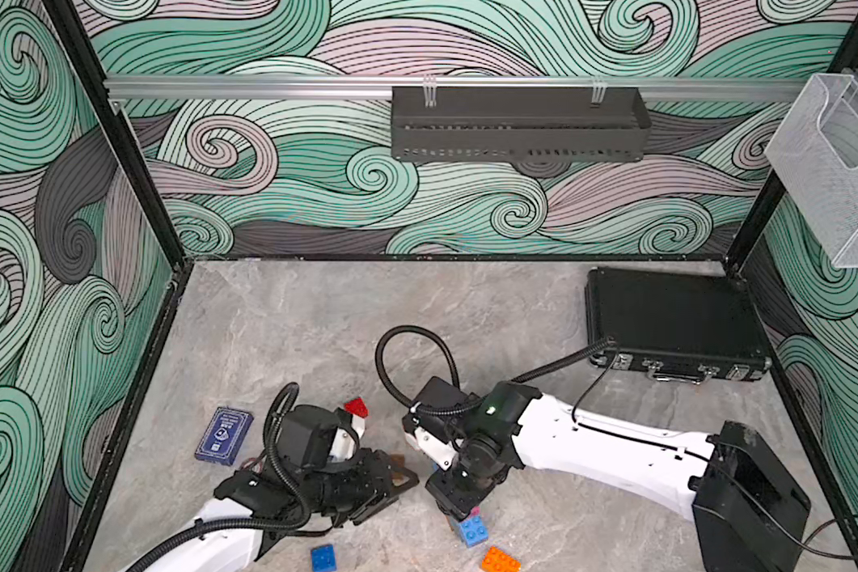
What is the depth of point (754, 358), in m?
1.002
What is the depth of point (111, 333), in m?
1.039
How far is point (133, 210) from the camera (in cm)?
111.3
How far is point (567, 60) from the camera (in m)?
0.954
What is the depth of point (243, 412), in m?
0.980
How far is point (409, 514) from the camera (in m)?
0.892
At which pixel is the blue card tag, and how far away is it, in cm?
(221, 441), 94.5 cm
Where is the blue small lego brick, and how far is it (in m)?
(324, 561), 0.835 m
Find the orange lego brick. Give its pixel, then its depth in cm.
(496, 562), 83.2 cm
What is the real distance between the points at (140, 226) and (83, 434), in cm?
40.6
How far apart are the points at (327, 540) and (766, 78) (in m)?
1.013
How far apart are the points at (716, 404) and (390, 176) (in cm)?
72.0
